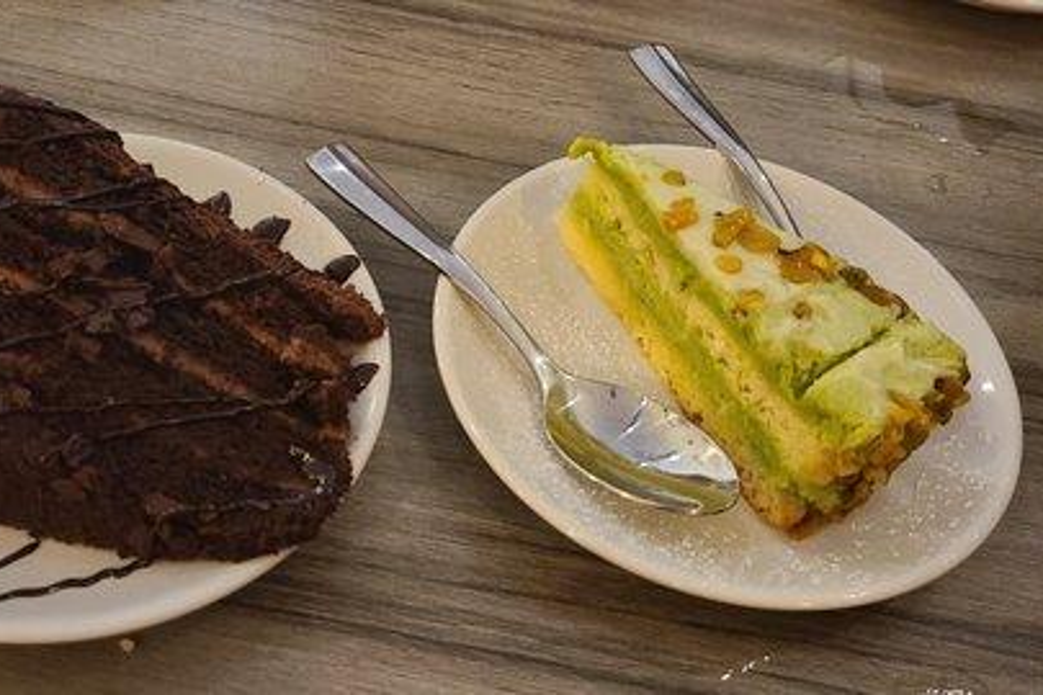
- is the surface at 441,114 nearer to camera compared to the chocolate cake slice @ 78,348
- No
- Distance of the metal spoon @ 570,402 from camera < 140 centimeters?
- Yes
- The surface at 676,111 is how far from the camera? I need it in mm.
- Approximately 820 millimeters
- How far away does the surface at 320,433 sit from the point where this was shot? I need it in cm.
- Approximately 63.0 centimeters
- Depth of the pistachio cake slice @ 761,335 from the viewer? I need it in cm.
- Approximately 66.7 centimeters
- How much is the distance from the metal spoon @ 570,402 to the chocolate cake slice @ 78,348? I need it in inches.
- Approximately 5.9 inches
